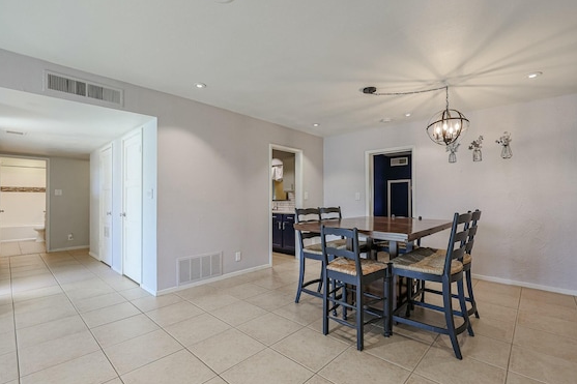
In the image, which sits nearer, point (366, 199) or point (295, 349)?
point (295, 349)

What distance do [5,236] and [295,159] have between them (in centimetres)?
831

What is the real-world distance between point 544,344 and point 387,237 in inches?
59.6

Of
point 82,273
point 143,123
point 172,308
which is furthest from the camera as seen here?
point 82,273

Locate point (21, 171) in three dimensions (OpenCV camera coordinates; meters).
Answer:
(-7.72, -0.59, 7.70)

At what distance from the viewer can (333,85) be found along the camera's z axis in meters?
3.19

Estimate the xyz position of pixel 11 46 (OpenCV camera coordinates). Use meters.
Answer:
(-2.34, -1.23, 2.26)

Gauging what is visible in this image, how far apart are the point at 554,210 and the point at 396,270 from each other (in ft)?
9.09

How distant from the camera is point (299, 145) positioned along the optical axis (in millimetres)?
5270

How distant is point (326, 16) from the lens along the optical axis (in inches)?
77.8

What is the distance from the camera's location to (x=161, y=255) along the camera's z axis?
3301 mm

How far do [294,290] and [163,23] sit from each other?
10.2 feet

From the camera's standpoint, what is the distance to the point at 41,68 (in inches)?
98.5

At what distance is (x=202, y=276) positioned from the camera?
145 inches

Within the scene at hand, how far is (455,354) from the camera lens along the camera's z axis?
2051mm

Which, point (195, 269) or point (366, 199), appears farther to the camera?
point (366, 199)

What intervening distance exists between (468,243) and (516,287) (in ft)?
6.05

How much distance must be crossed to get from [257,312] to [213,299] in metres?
0.64

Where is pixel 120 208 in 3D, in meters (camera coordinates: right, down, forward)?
(-2.64, 0.26, 4.22)

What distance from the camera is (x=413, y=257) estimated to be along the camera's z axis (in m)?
2.54

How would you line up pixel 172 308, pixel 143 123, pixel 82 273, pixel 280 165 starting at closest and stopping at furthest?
1. pixel 172 308
2. pixel 143 123
3. pixel 82 273
4. pixel 280 165

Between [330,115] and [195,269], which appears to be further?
[330,115]

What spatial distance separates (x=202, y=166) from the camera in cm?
374
